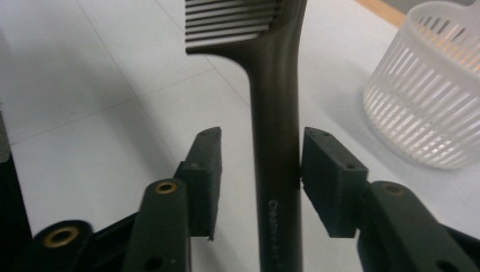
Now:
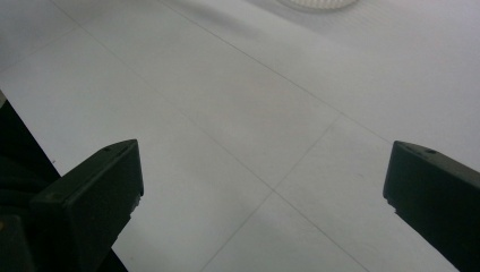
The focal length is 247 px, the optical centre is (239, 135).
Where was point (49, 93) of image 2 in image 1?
[78, 194]
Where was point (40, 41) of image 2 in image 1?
[83, 106]
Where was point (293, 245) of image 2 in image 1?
out of view
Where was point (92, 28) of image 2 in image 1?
[150, 107]
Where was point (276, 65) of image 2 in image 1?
hidden
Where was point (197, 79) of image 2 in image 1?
hidden
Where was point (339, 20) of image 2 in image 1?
[445, 185]
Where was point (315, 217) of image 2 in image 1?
out of view
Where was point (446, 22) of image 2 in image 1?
out of view
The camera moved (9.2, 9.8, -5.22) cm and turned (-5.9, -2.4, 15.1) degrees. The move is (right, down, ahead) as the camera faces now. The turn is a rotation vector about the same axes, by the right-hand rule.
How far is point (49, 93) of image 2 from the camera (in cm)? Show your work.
Match in image 1: (78, 194)
Lens distortion: small
Without the rotation = (78, 194) rotated by (5.9, 2.4, -15.1) degrees = (113, 203)
Disparity in y = 203 - 93 = 110 px
Pixels from centre = 203 - 135 = 68 px
Depth = (focal length · move down - pixels from centre · move ahead) / disparity = (247 · 9.8 - 68 · (-5.22)) / 110 = (2420.6 - (-354.96)) / 110 = 2775.56 / 110 = 25.2 cm
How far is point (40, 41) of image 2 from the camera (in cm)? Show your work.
Match in image 1: (83, 106)
Lens distortion: small
Without the rotation = (83, 106) rotated by (5.9, 2.4, -15.1) degrees = (90, 121)
Disparity in y = 121 - 41 = 80 px
Pixels from centre = 121 - 135 = -14 px
Depth = (focal length · move down - pixels from centre · move ahead) / disparity = (247 · 9.8 - (-14) · (-5.22)) / 80 = (2420.6 - 73.08) / 80 = 2347.52 / 80 = 29.3 cm
